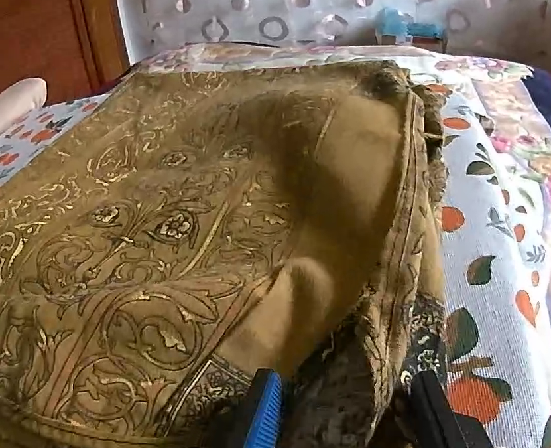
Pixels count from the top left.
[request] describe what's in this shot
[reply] A brownish-gold cloth with scrolling floral patterns lies on a bed with a white sheet printed with orange fruit-like shapes and leaves, with gripper fingers at the bottom edge.
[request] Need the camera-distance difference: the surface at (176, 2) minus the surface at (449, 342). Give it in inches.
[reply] Taking the surface at (449, 342) as the reference, the surface at (176, 2) is farther away by 69.9 inches.
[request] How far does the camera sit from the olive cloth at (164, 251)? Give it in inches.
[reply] The camera sees the olive cloth at (164, 251) at a depth of 7.0 inches.
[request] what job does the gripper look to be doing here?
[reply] probably folding or spreading out cloth
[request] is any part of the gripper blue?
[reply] yes, the left finger
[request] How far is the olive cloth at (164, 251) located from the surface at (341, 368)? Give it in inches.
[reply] The distance from the olive cloth at (164, 251) to the surface at (341, 368) is 3.9 inches.
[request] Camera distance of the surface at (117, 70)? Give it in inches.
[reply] Relative to the camera, the surface at (117, 70) sits at a depth of 81.3 inches.
